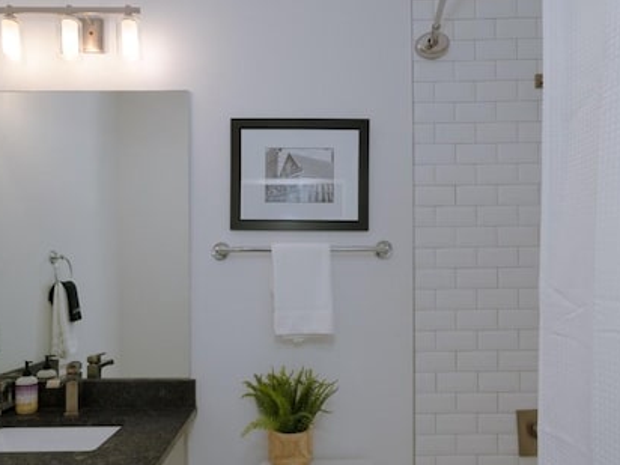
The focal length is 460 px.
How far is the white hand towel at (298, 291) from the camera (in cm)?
157.8
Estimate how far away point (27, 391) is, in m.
1.567
